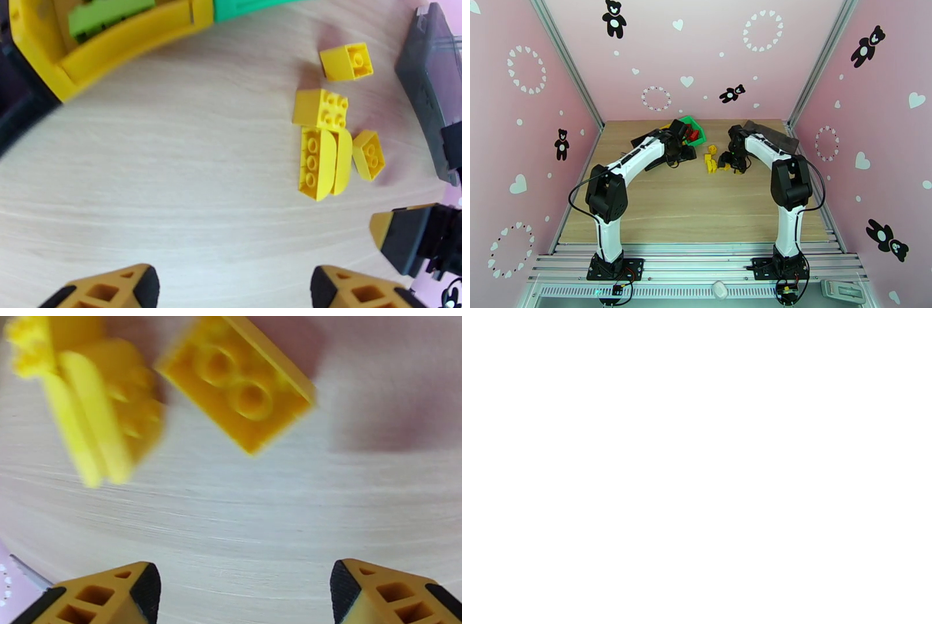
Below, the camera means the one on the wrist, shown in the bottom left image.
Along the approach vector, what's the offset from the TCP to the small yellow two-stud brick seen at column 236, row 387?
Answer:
Roughly 3.1 cm.
